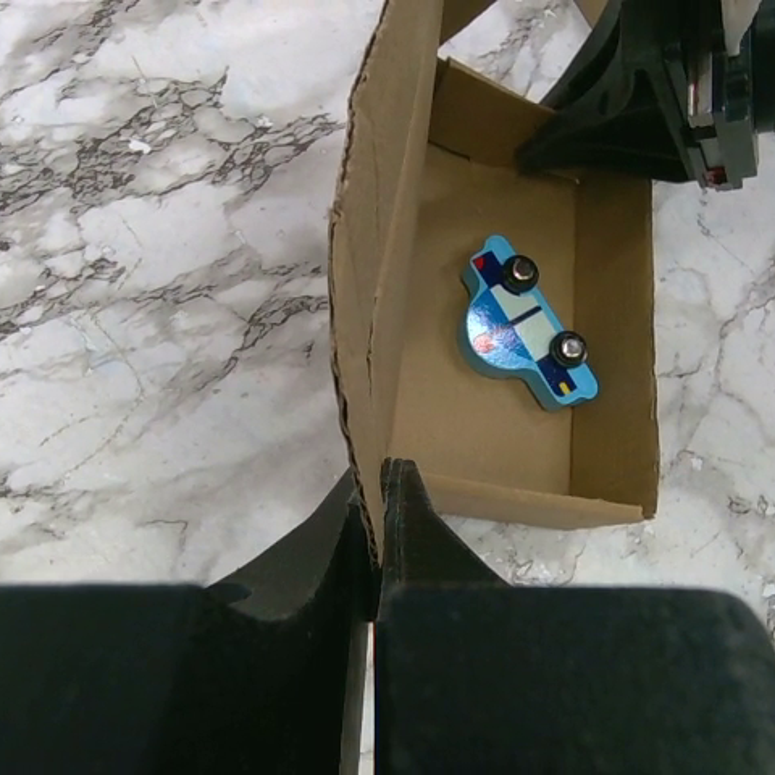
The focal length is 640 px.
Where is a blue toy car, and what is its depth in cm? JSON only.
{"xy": [511, 338], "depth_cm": 26.9}
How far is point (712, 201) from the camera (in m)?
0.35
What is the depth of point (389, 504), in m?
0.11
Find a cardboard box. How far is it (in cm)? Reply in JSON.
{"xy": [425, 407], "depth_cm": 26.6}
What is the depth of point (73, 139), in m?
0.26
